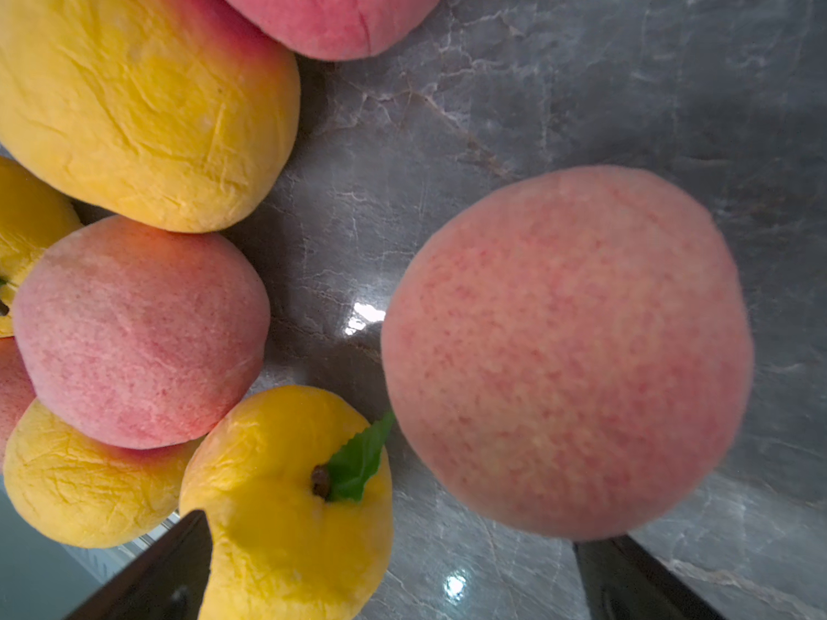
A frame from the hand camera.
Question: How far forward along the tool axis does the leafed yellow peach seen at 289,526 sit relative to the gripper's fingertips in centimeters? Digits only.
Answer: 0.9

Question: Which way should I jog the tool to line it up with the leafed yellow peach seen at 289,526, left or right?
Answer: left

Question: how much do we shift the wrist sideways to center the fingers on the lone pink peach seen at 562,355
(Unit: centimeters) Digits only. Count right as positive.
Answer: 2.8

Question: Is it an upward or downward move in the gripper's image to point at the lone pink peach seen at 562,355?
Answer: up

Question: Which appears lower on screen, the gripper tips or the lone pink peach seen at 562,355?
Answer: the gripper tips

